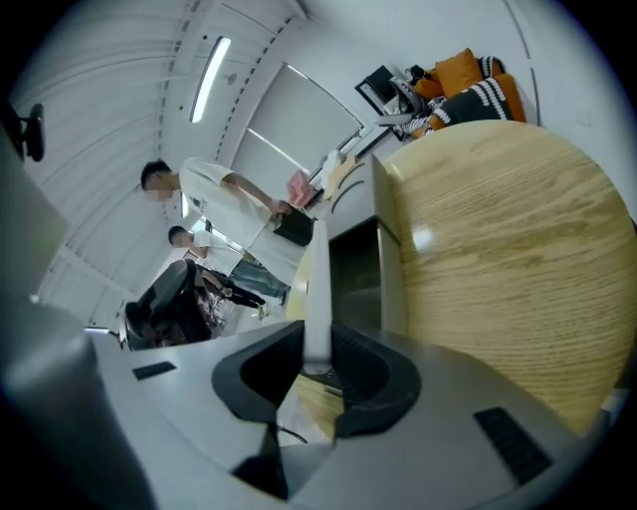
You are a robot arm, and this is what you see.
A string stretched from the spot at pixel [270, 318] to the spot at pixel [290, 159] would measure 3.59 m.
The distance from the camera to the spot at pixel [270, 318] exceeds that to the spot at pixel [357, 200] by 1.98 m.
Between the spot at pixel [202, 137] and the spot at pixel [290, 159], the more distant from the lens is the spot at pixel [290, 159].
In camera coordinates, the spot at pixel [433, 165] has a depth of 0.22 m.
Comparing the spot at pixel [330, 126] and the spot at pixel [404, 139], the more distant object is the spot at pixel [330, 126].
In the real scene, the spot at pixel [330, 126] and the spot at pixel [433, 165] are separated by 3.56 m, point to point.
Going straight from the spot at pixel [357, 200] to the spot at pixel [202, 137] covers 3.87 m.
